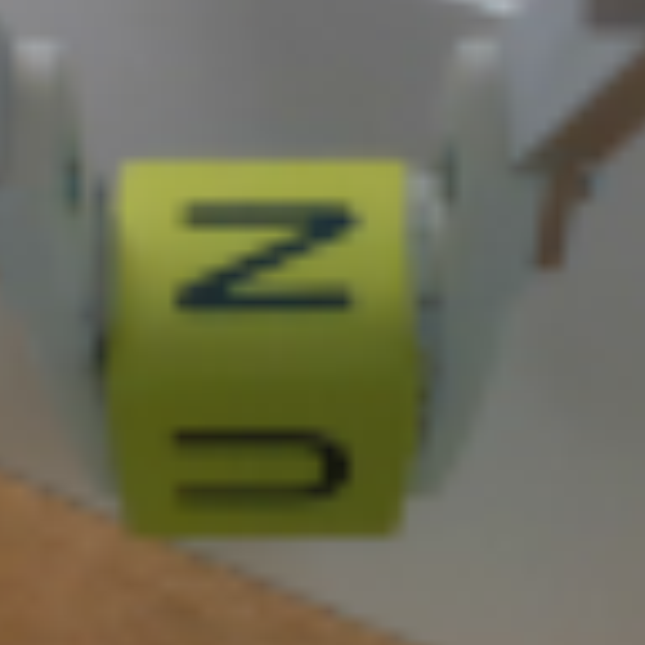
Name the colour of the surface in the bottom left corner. Brown
What distance is point (382, 20) from the camera at? Roughly is fine. Write numbers in words. thirty-three centimetres
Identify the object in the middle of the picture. A block with letters on it
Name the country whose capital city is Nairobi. Nairobi is the capital city of Kenya.
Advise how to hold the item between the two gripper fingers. Squeeze evenly from both sides
